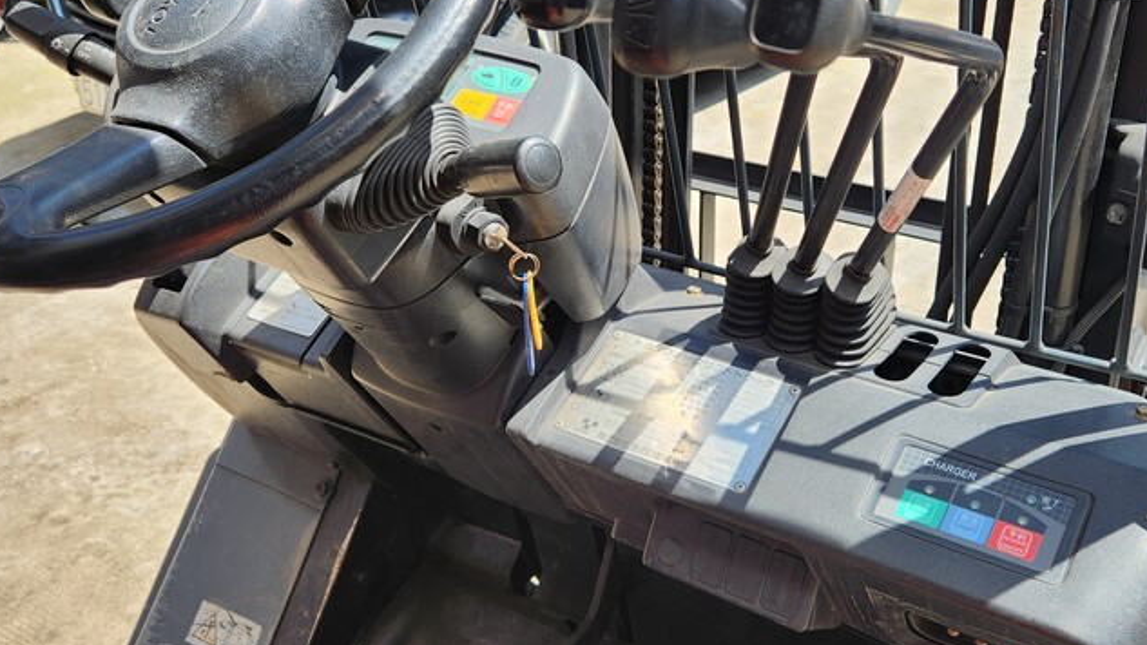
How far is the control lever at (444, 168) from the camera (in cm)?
69.0
